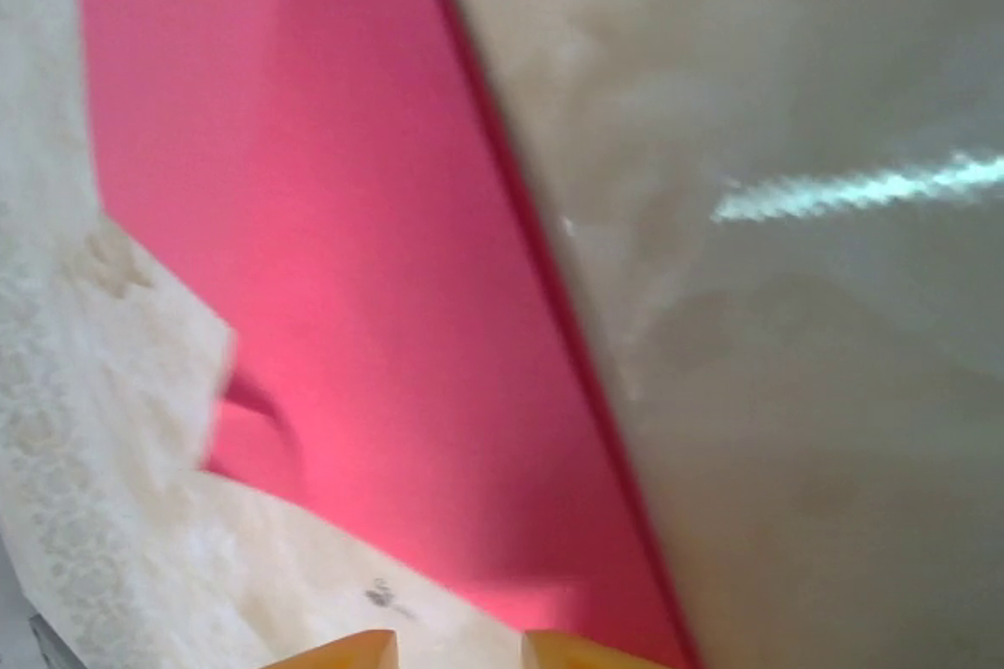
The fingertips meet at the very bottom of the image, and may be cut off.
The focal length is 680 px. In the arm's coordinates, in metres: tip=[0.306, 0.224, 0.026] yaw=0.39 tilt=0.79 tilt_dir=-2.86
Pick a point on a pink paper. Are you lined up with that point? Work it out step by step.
Pink paper: pixel (298, 153)
Spot straight below the gripper: (541, 603)
Gap right in the picture ≈ -0.051 m
Gap up in the picture ≈ 0.065 m
Picture right, in the arm's axes = (cos(yaw), sin(yaw)) = (cos(0.39), sin(0.39)) = (0.925, 0.380)
Picture up, in the arm's axes = (-sin(yaw), cos(yaw)) = (-0.380, 0.925)
Move = gap right * picture right + gap up * picture up = -0.051 * (0.925, 0.380) + 0.065 * (-0.380, 0.925) = (-0.072, 0.041) m
New position = tip + move = (0.306, 0.224) + (-0.072, 0.041) = (0.234, 0.265) m
Length of the move = sqrt((-0.072)^2 + 0.041^2) = 0.083 m
Lined up (within 0.02 m)? 0.083 >= 0.02, so no
